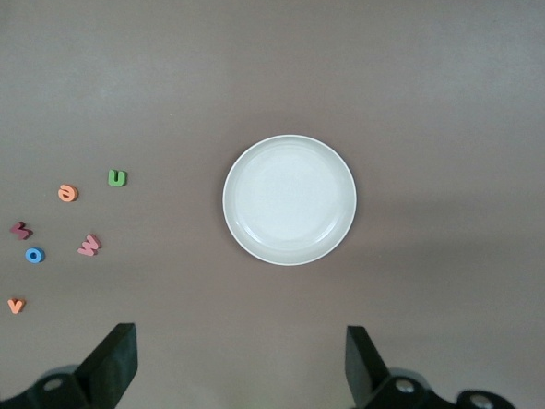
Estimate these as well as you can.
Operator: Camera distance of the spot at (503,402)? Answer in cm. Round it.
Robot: The camera is 10 centimetres from the spot at (503,402).
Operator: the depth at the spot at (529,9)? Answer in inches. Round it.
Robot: About 20 inches.
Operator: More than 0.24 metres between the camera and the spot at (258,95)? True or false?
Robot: True
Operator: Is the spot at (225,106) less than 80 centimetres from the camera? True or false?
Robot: True
